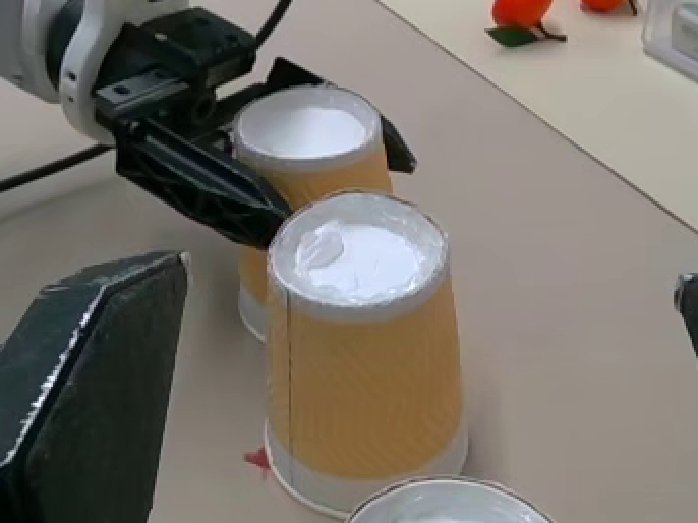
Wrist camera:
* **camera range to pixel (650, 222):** 379 millimetres
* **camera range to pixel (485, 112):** 460 millimetres
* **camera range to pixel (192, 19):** 311 millimetres
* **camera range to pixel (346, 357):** 228 millimetres
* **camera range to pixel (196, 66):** 287 millimetres
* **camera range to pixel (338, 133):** 281 millimetres
